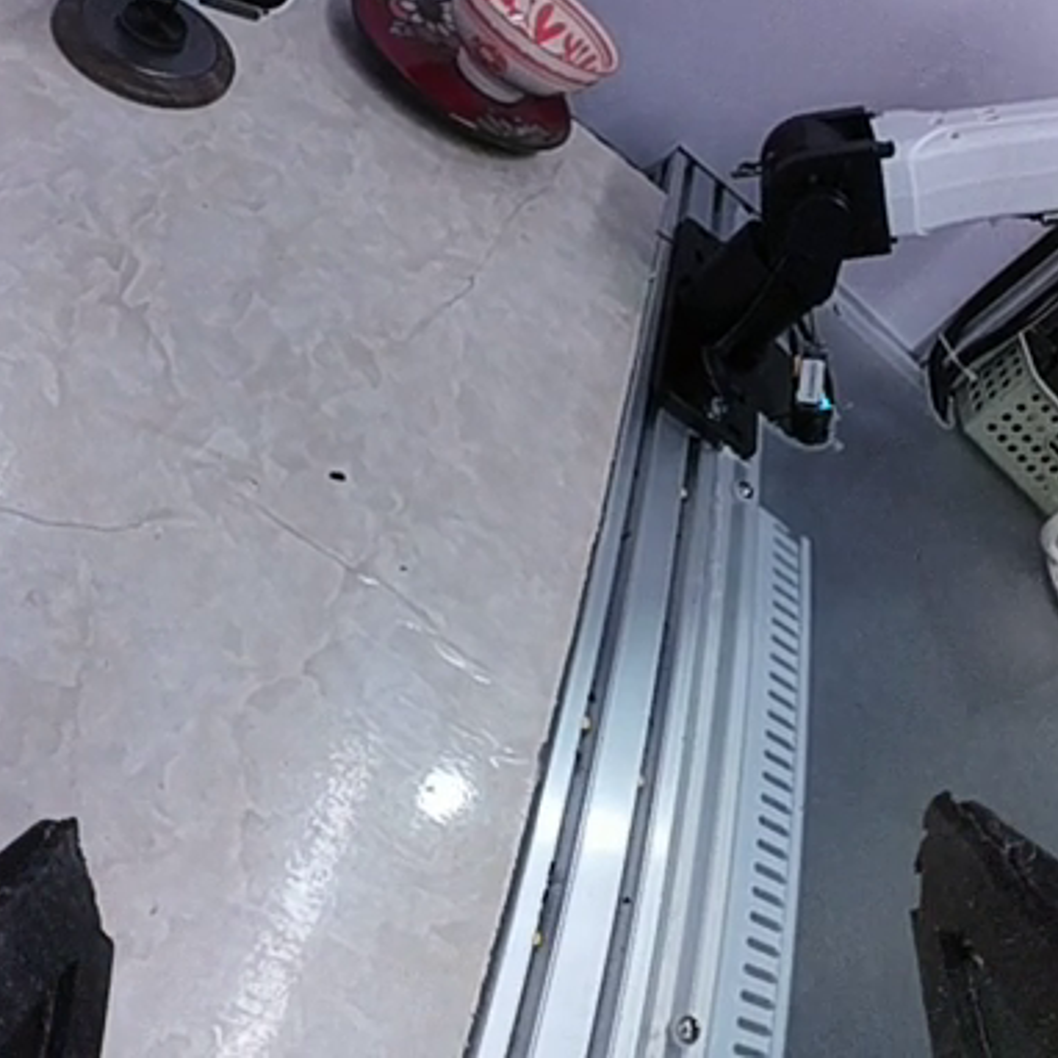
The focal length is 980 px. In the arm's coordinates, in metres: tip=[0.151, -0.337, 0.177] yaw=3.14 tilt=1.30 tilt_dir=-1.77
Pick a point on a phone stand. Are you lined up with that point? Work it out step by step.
Phone stand: at (126, 34)
Where the gripper would land if it went straight down: (117, 1013)
Gap right in the image ≈ -0.100 m
Gap up in the image ≈ 0.375 m
Image right, in the arm's axes = (cos(yaw), sin(yaw)) = (cos(3.14), sin(3.14)) = (-1.000, 0.002)
Image up, in the arm's axes = (-sin(yaw), cos(yaw)) = (-0.002, -1.000)
Move = gap right × image right + gap up × image up = -0.100 × (-1.000, 0.002) + 0.375 × (-0.002, -1.000) = (0.099, -0.375) m
Target = tip + move = (0.151, -0.337) + (0.099, -0.375) = (0.250, -0.712) m
Distance to move = √(0.099² + (-0.375)²) = 0.388 m
Lined up (within 0.02 m)? 0.388 ≥ 0.02, so no
